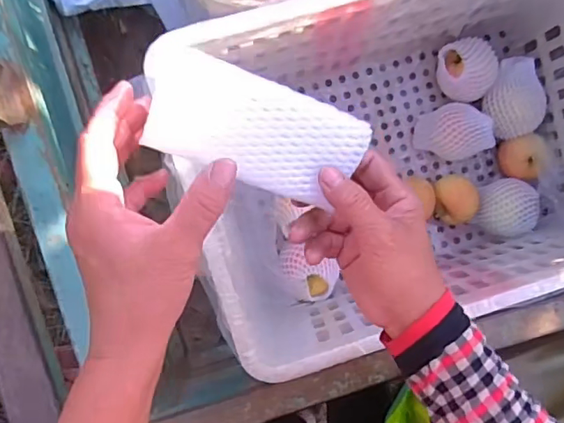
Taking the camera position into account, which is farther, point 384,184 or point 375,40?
point 375,40

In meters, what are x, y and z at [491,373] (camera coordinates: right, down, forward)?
(0.142, 0.110, 0.334)

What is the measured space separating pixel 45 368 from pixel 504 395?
13.16 inches

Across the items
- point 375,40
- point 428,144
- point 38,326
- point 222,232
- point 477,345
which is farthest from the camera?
point 428,144

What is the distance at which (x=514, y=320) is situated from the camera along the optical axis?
549mm

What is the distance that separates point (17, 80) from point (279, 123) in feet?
1.083

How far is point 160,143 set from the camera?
1.059 feet

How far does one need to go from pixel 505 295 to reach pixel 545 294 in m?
0.045

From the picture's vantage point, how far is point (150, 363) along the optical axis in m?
0.310

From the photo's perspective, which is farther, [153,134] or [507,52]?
[507,52]

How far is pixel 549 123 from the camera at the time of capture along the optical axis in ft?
2.501

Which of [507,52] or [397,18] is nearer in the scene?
[397,18]

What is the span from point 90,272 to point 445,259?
0.576 metres

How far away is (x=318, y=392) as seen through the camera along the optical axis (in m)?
0.537

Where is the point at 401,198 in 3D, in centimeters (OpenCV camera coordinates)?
(8.4, -0.9, 36.2)

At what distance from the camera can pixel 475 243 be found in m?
0.815

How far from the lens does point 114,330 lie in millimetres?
300

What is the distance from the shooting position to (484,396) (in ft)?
1.080

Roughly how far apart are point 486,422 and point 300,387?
0.243m

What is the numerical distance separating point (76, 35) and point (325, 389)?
1.992 ft

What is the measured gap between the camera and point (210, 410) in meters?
0.538

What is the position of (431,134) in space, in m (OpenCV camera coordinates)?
(0.235, -0.119, 0.806)

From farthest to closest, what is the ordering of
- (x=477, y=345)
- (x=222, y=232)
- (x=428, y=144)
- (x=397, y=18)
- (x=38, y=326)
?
(x=428, y=144) > (x=397, y=18) > (x=222, y=232) > (x=38, y=326) > (x=477, y=345)
